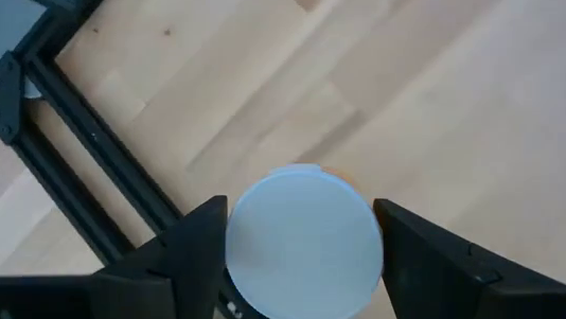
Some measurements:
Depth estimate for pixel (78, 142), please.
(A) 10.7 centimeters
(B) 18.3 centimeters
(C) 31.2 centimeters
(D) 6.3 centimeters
(C) 31.2 centimeters
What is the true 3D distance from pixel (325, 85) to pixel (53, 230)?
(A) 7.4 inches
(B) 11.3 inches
(B) 11.3 inches
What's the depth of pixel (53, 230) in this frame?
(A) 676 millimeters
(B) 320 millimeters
(B) 320 millimeters
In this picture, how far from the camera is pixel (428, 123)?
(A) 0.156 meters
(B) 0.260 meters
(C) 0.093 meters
(B) 0.260 meters
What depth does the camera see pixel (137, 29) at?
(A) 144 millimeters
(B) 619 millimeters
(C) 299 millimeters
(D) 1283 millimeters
(C) 299 millimeters
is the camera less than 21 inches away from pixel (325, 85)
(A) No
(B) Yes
(B) Yes
